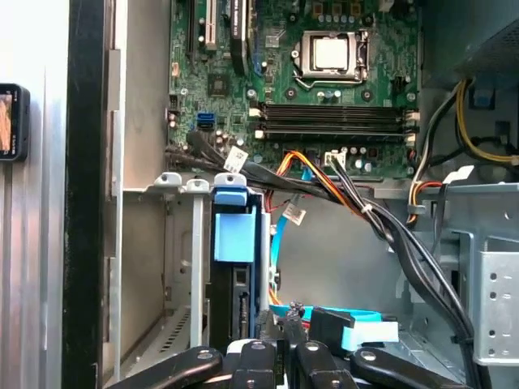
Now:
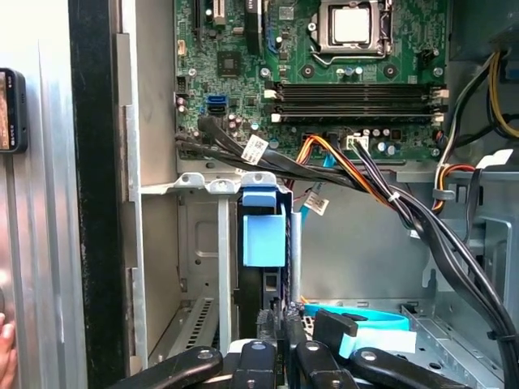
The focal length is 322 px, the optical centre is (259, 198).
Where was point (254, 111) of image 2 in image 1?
[240, 128]
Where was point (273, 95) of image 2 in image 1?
[258, 113]
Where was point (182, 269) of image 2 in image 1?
[167, 278]
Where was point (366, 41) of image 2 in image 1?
[345, 68]
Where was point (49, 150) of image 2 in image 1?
[47, 160]
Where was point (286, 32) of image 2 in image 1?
[272, 58]
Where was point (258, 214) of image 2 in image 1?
[230, 212]
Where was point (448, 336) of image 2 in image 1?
[422, 348]
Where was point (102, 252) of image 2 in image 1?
[83, 240]
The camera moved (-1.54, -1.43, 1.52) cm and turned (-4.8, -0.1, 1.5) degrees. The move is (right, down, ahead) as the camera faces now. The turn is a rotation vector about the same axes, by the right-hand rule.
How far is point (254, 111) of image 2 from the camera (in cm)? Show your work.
Same point in image 1: (240, 128)
Lens distortion: small
Corrected for the turn = (240, 128) rotated by (4.8, 0.1, -1.5) degrees = (238, 100)
Parallax in x = 238 − 254 = -16 px
Pixels from centre = 238 − 259 = -21 px
Depth = (focal length × move right − pixels from centre × move ahead) ÷ parallax = (322 × (-1.54) − (-21) × 1.52) ÷ (-16) = (-495.88 − (-31.92)) ÷ (-16) = -463.96 ÷ (-16) = 29.0 cm
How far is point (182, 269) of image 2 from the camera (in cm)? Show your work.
Same point in image 1: (167, 278)
Lens distortion: small
Corrected for the turn = (167, 278) rotated by (4.8, 0.1, -1.5) degrees = (171, 252)
Parallax in y = 252 − 269 = -17 px
Pixels from centre = 252 − 198 = 54 px
Depth = (focal length × move down − pixels from centre × move ahead) ÷ parallax = (322 × (-1.43) − 54 × 1.52) ÷ (-17) = (-460.46 − 82.08) ÷ (-17) = -542.54 ÷ (-17) = 31.9 cm
